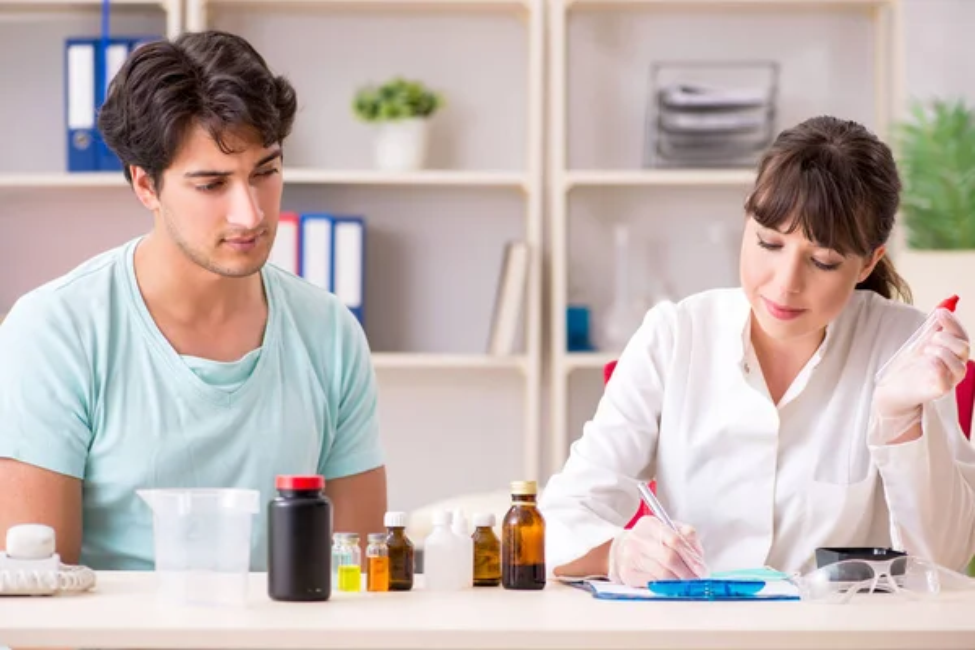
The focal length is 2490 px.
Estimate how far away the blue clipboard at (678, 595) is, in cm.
247.5
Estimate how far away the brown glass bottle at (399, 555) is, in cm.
254.0
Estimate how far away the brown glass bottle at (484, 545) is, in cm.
258.6
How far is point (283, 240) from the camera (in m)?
4.56
